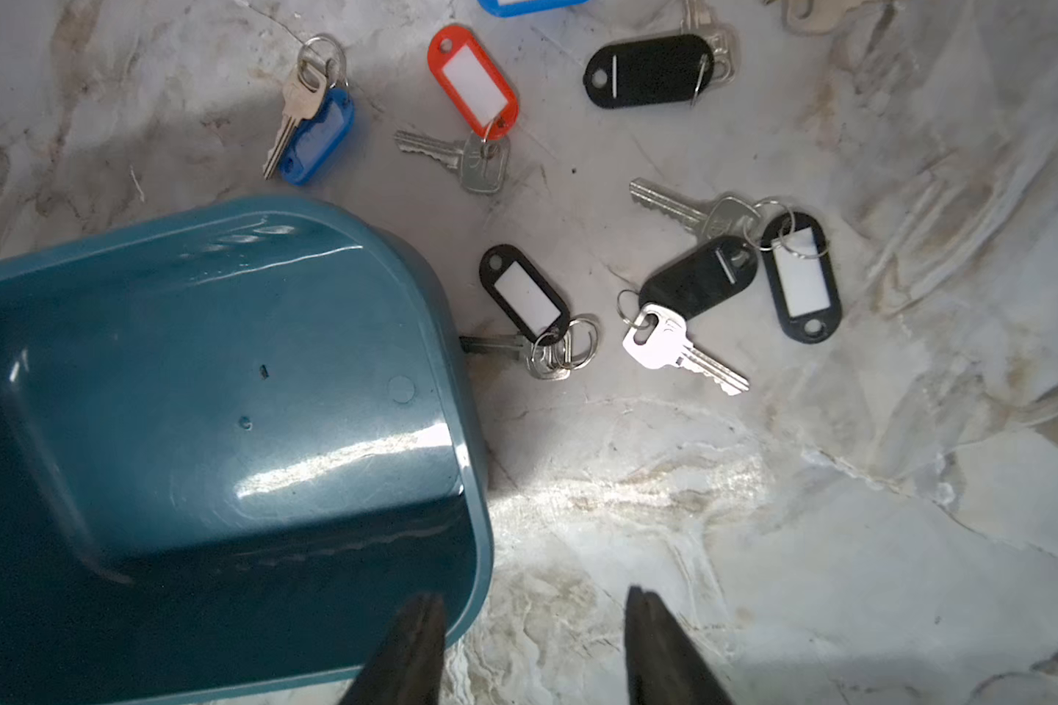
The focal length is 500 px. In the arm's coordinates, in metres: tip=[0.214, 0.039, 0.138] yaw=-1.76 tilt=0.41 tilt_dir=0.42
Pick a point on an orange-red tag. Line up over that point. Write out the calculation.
Orange-red tag: pixel (466, 72)
Where the gripper would land: (609, 422)
Error right in the picture ≈ -0.062 m
Error up in the picture ≈ 0.137 m
Picture right, in the arm's axes = (cos(yaw), sin(yaw)) = (cos(-1.76), sin(-1.76)) = (-0.188, -0.982)
Picture up, in the arm's axes = (-sin(yaw), cos(yaw)) = (0.982, -0.188)
Move = error right · picture right + error up · picture up = -0.062 · (-0.188, -0.982) + 0.137 · (0.982, -0.188) = (0.146, 0.035) m
Target = tip + move = (0.214, 0.039) + (0.146, 0.035) = (0.360, 0.074) m
Length of the move = √(0.146² + 0.035²) = 0.150 m
Lined up before moving (within 0.02 m)? 0.150 ≥ 0.02, so no
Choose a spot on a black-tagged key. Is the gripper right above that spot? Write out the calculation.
Black-tagged key: pixel (661, 69)
Where the gripper would land: (609, 422)
Error right in the picture ≈ 0.016 m
Error up in the picture ≈ 0.132 m
Picture right, in the arm's axes = (cos(yaw), sin(yaw)) = (cos(-1.76), sin(-1.76)) = (-0.188, -0.982)
Picture up, in the arm's axes = (-sin(yaw), cos(yaw)) = (0.982, -0.188)
Move = error right · picture right + error up · picture up = 0.016 · (-0.188, -0.982) + 0.132 · (0.982, -0.188) = (0.127, -0.041) m
Target = tip + move = (0.214, 0.039) + (0.127, -0.041) = (0.341, -0.002) m
Length of the move = √(0.127² + (-0.041)²) = 0.133 m
Lined up (within 0.02 m)? 0.133 ≥ 0.02, so no
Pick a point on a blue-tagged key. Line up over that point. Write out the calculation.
Blue-tagged key: pixel (323, 130)
Where the gripper would land: (609, 422)
Error right in the picture ≈ -0.130 m
Error up in the picture ≈ 0.119 m
Picture right, in the arm's axes = (cos(yaw), sin(yaw)) = (cos(-1.76), sin(-1.76)) = (-0.188, -0.982)
Picture up, in the arm's axes = (-sin(yaw), cos(yaw)) = (0.982, -0.188)
Move = error right · picture right + error up · picture up = -0.130 · (-0.188, -0.982) + 0.119 · (0.982, -0.188) = (0.141, 0.105) m
Target = tip + move = (0.214, 0.039) + (0.141, 0.105) = (0.355, 0.144) m
Length of the move = √(0.141² + 0.105²) = 0.176 m
Lined up before moving (within 0.02 m)? 0.176 ≥ 0.02, so no
